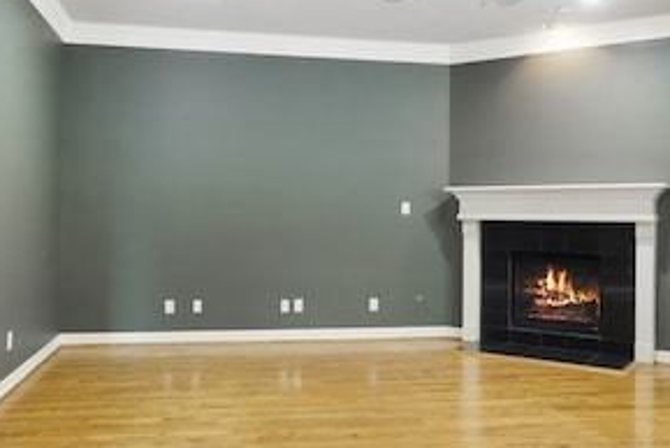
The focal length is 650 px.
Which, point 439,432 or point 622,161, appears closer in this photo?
point 439,432

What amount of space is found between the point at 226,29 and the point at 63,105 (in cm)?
163

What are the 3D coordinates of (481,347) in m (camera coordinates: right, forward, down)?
(1.33, 5.98, 1.12)

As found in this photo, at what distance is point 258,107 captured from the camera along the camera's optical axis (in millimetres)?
6140

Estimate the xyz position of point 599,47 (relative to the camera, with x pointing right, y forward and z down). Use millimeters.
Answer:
(2341, 5759, -1573)

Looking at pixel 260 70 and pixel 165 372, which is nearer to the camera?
pixel 165 372

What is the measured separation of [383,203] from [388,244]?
0.42 meters

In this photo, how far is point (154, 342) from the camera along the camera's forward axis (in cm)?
595

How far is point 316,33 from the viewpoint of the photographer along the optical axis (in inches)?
238

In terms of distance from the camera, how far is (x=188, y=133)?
602 centimetres

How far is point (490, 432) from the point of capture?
12.0ft

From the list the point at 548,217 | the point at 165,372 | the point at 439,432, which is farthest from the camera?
the point at 548,217

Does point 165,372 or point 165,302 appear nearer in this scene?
point 165,372

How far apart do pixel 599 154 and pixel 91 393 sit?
4600 millimetres

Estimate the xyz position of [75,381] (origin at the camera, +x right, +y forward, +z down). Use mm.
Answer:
(-1864, 4599, 1123)

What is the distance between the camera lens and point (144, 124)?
19.4 ft

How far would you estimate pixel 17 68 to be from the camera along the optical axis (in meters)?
4.35

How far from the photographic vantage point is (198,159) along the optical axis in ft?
19.8

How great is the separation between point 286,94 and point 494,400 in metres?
3.42

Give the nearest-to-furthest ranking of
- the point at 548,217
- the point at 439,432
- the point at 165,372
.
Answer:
1. the point at 439,432
2. the point at 165,372
3. the point at 548,217

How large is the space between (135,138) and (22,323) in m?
2.06

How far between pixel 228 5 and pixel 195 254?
7.46ft

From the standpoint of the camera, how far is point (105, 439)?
11.2 ft
